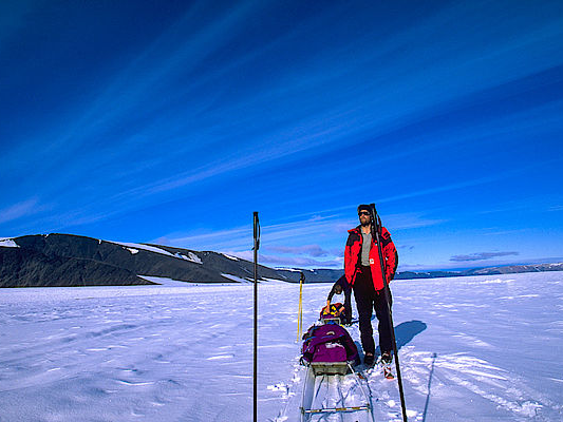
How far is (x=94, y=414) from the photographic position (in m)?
3.39

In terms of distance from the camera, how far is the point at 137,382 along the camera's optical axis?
4.44 meters

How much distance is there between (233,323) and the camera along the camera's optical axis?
33.5ft

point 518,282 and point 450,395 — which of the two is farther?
point 518,282

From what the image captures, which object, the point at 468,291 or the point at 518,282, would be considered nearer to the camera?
the point at 468,291

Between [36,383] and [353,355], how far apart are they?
4336 millimetres

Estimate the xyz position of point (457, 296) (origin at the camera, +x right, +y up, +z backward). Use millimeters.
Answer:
(8341, -4111, -16186)

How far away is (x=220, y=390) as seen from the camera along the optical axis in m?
4.07

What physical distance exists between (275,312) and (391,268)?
8586mm

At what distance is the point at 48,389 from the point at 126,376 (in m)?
0.96

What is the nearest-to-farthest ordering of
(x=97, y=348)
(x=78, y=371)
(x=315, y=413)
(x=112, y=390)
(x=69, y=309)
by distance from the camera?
1. (x=315, y=413)
2. (x=112, y=390)
3. (x=78, y=371)
4. (x=97, y=348)
5. (x=69, y=309)

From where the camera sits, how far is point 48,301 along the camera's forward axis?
2614cm

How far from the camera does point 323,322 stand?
6428mm

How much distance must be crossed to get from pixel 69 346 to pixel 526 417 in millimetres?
7959

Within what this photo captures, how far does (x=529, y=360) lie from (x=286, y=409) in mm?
3641

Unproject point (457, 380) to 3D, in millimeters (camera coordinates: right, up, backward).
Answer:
(2109, -2040, -4091)

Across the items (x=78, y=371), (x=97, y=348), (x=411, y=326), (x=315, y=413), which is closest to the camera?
(x=315, y=413)

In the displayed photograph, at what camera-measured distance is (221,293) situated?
112 ft

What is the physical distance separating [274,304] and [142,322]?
281 inches

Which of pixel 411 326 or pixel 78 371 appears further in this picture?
pixel 411 326

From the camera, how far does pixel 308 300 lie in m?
19.1

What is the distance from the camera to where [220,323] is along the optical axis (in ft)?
33.6

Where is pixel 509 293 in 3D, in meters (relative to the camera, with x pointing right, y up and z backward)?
(10.85, -3.98, -16.37)
